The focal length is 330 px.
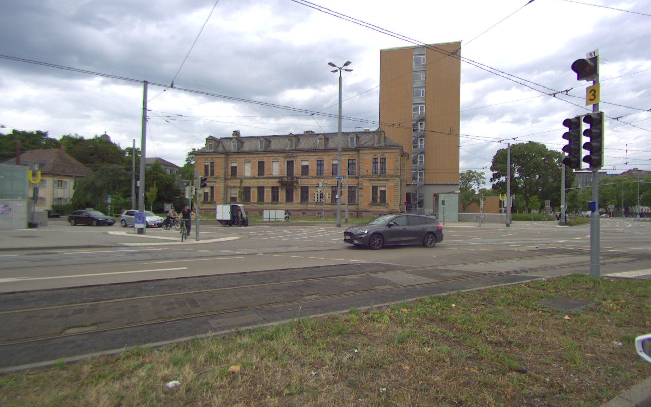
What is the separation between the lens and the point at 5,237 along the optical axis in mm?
14146

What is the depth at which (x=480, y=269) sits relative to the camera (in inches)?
336

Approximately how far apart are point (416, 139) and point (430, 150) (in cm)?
384

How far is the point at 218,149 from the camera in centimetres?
5731

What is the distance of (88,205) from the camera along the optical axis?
57.8m

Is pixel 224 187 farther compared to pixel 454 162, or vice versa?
pixel 454 162

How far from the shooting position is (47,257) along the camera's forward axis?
31.9ft

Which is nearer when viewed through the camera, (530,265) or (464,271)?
(464,271)

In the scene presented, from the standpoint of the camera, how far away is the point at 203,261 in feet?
30.0

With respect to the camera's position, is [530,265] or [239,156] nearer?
[530,265]

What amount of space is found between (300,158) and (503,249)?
44.7 m

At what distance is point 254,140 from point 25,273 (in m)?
53.8

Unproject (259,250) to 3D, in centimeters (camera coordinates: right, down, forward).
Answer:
(-247, 155, 1205)

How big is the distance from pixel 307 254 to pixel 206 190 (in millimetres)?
55525

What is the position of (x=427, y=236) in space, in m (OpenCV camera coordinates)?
(4.40, 1.31, 14.78)

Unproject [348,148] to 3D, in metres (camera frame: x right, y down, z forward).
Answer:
(3.20, -8.81, 52.81)

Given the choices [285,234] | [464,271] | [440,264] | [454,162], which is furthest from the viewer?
[454,162]

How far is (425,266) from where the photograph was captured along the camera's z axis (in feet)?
30.0

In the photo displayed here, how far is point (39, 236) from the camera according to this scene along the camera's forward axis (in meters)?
14.9

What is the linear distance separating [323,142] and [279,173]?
8.75 m

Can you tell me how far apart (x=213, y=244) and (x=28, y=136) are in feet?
305

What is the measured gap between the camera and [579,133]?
23.2 feet

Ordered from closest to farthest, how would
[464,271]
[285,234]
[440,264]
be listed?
[464,271]
[440,264]
[285,234]
